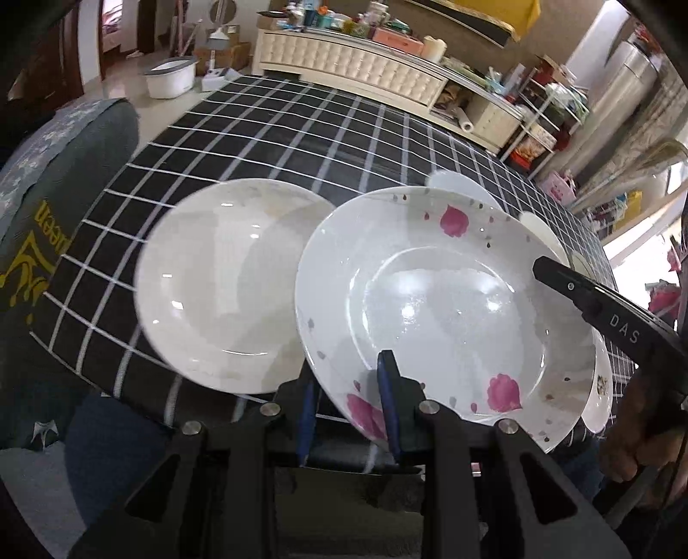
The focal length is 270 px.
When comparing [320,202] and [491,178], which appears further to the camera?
[491,178]

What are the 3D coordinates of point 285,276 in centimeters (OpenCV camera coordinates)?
(-4.7, -0.9, 19.1)

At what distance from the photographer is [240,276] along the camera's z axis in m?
0.17

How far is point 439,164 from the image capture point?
360 millimetres

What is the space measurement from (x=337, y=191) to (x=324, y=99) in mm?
251

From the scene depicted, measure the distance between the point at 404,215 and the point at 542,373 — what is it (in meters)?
0.14

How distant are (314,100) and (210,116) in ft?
0.58

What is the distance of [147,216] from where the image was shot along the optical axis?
0.19 meters

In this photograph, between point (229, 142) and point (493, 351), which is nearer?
point (493, 351)

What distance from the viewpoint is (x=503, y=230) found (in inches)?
6.19

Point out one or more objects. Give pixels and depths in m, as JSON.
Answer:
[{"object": "plain white plate", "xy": [215, 280], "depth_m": 0.166}, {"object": "black checked table", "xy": [267, 129], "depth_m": 0.289}]

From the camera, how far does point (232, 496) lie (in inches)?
1.59

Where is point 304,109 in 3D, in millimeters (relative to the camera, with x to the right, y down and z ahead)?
(-68, -276, 334)

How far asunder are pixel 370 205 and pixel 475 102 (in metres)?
1.83

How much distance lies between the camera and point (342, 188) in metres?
0.27

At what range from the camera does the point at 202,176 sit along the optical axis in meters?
0.23

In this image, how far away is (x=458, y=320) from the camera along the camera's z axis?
0.461 ft

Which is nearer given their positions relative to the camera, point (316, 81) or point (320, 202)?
point (320, 202)
